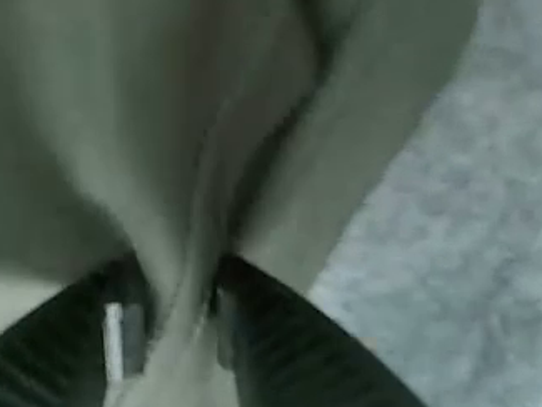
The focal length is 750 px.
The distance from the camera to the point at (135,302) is 0.122 m.
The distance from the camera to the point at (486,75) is 0.122 m.
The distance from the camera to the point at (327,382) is 0.102 m.
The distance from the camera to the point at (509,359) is 0.154 m.
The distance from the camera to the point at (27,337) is 0.107 m.
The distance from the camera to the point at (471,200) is 0.134 m.
